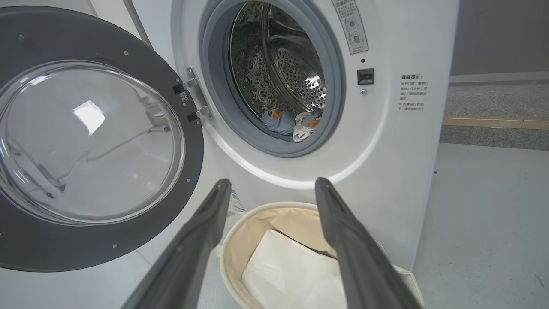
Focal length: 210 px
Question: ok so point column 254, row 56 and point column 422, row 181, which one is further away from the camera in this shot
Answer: point column 254, row 56

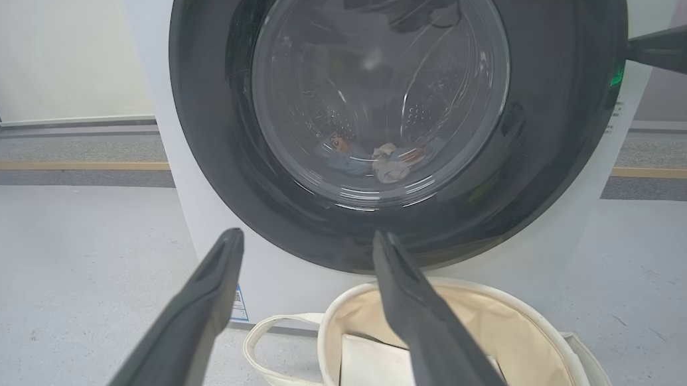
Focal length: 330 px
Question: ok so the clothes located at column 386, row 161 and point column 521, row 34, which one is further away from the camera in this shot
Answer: the clothes located at column 386, row 161

